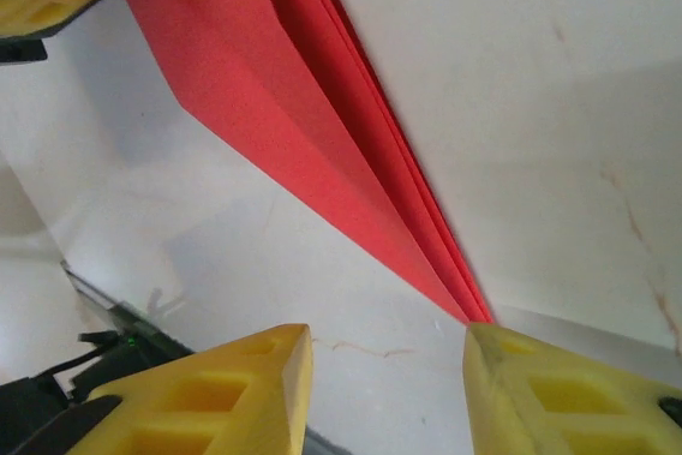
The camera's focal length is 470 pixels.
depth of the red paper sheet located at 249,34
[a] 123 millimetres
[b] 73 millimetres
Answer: [a] 123 millimetres
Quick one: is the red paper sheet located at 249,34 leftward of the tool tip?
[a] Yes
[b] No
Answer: [a] Yes
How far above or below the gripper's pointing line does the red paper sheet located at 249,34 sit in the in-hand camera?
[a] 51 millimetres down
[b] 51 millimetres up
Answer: [b] 51 millimetres up
